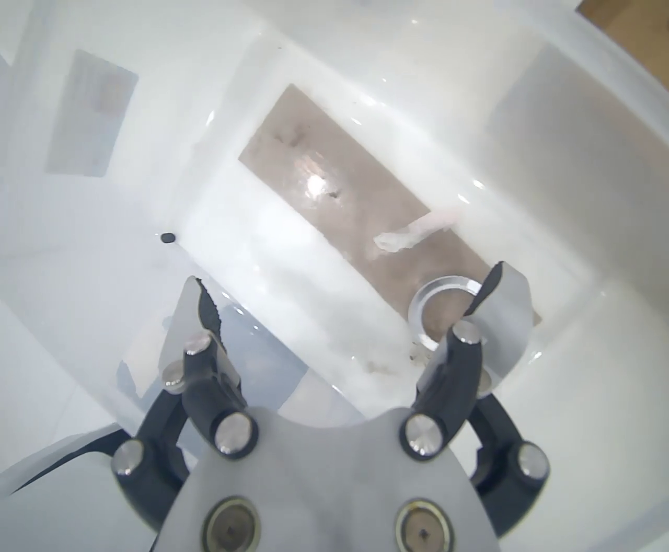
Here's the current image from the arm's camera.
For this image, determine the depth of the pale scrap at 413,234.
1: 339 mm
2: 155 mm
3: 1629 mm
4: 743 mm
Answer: 2
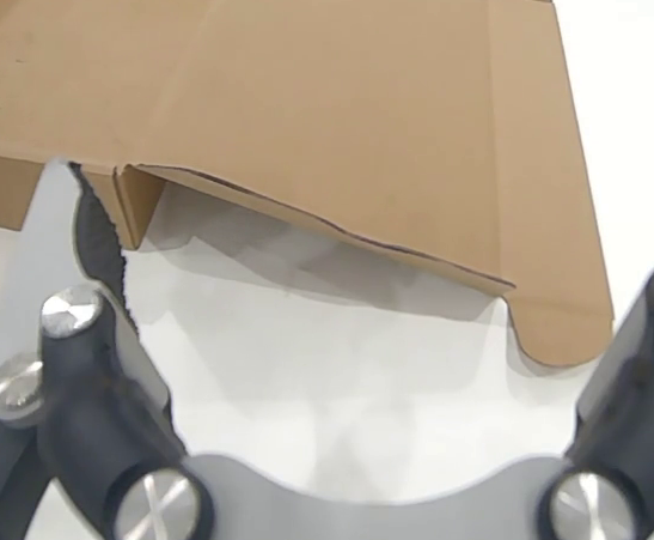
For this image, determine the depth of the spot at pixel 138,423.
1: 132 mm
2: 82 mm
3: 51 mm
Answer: 2
